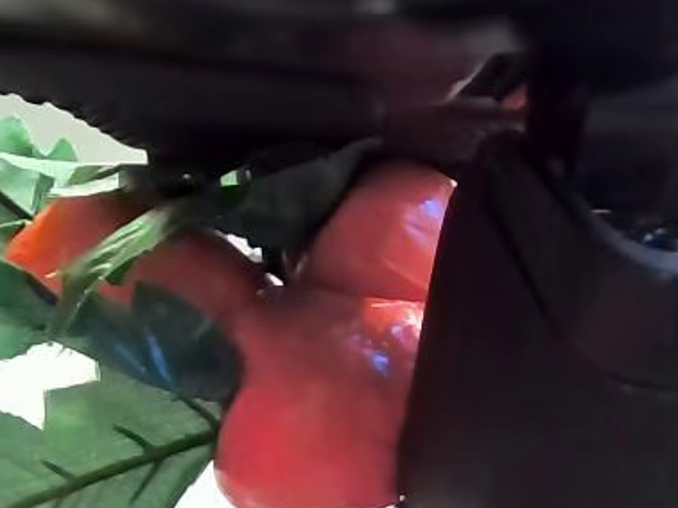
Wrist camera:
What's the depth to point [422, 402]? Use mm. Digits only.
66

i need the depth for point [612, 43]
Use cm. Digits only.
4.7

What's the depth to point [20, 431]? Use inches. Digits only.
3.4

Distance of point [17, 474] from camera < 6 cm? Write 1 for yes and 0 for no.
0

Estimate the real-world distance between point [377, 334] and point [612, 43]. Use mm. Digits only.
46

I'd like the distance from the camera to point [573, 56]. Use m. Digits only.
0.049

